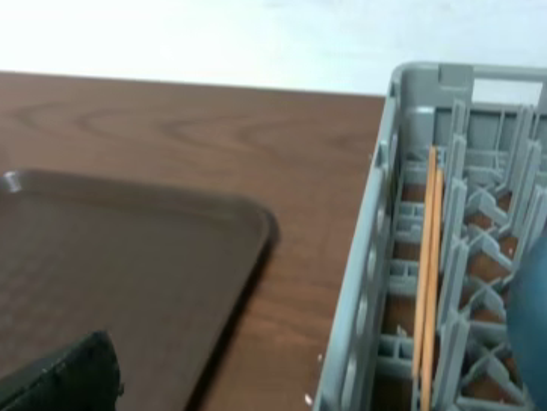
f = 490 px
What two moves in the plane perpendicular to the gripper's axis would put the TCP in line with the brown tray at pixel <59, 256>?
left: 23.9 cm, down: 14.2 cm

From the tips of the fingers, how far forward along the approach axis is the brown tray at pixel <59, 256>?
about 26.8 cm

